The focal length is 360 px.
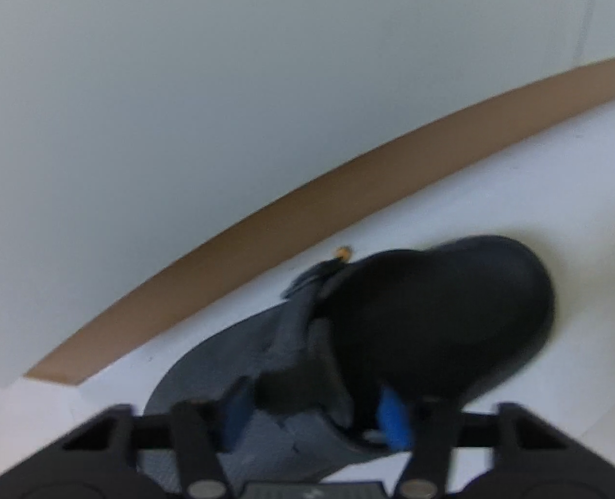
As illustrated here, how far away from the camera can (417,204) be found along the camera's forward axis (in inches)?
10.18

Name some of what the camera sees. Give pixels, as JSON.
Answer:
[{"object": "brown baseboard", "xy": [365, 170]}]

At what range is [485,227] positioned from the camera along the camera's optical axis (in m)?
0.237

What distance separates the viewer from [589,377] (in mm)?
173

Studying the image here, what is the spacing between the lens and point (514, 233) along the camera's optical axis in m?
0.228

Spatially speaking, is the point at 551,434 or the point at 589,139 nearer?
the point at 551,434

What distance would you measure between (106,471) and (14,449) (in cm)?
42.3

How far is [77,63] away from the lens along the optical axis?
0.106 metres

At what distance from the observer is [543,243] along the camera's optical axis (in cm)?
22.0

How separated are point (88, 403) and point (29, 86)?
0.919ft

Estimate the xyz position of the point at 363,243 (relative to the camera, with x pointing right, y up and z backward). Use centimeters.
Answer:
(4.0, 0.5, -25.7)

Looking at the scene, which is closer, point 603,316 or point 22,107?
point 22,107

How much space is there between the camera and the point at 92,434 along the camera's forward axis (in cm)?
7.2

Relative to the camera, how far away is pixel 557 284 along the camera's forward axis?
0.673 feet

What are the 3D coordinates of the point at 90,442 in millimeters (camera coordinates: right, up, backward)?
(-56, -47, -70)

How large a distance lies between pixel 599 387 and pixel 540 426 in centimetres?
17.0

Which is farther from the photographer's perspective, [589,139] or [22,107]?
[589,139]

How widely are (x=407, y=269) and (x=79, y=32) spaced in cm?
18.2
